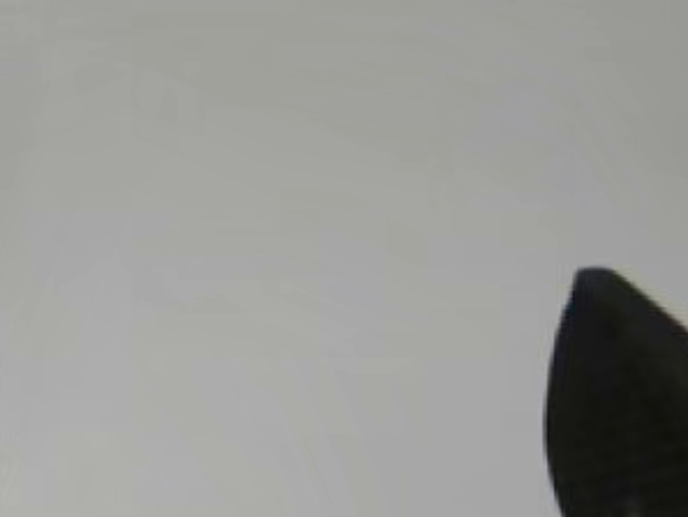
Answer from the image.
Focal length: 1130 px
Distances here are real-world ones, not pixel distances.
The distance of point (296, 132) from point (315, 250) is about 0.051 m.
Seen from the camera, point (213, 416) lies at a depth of 0.348 m.
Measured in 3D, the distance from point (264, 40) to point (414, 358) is 0.144 m.
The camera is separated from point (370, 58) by 0.426 m.
